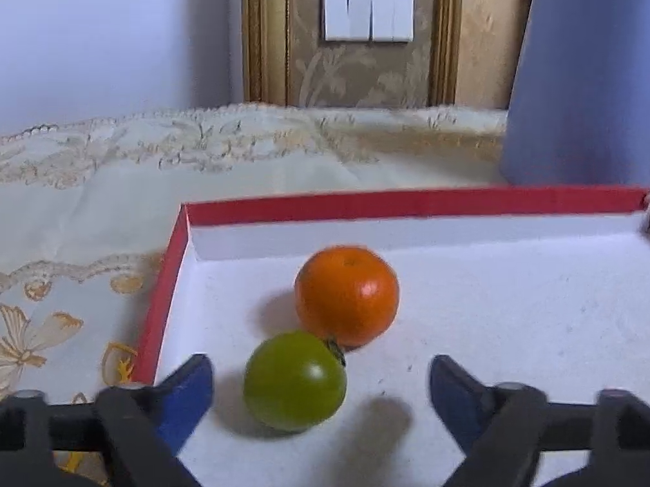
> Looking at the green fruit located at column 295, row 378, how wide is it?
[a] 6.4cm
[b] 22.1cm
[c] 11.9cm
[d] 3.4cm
d
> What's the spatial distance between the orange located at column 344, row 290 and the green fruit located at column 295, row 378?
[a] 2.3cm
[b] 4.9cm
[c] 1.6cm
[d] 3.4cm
b
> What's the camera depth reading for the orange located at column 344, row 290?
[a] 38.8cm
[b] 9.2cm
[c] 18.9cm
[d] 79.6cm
c
